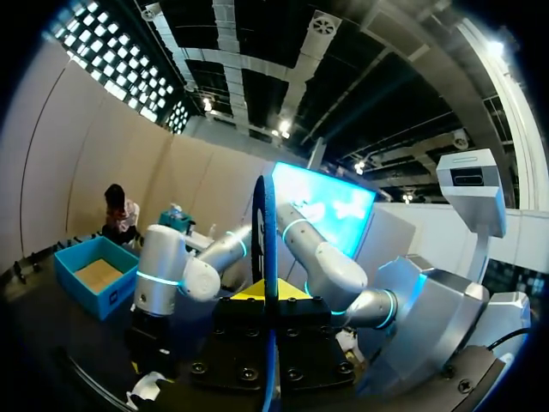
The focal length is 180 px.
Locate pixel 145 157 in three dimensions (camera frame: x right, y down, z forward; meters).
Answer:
(-1.928, -0.794, 2.163)

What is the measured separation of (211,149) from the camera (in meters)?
2.408

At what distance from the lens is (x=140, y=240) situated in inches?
89.97

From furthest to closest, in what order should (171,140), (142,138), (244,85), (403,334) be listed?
(244,85) > (171,140) > (142,138) > (403,334)

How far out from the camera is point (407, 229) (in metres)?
2.016

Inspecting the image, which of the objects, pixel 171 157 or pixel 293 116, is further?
pixel 293 116

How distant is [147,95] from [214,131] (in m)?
3.960

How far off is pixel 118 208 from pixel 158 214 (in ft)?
3.883

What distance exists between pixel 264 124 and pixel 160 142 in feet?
19.778

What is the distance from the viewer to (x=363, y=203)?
1.474 metres

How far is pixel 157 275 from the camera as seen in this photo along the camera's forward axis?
0.943ft

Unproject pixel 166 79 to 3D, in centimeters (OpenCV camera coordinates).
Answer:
(-404.8, -498.1, 466.5)

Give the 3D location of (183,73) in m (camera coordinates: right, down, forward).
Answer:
(-3.468, -5.272, 4.862)

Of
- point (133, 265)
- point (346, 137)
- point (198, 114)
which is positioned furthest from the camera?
point (198, 114)

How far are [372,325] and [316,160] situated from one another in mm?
7230

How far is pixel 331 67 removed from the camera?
11.548 ft

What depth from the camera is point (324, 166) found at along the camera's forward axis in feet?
26.991

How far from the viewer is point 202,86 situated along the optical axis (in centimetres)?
569.6

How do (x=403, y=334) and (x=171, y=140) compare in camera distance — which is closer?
(x=403, y=334)

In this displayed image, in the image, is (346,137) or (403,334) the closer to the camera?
(403,334)

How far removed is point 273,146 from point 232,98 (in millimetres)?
3025

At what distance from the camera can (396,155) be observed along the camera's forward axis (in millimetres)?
5513

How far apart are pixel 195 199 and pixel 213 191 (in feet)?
0.971
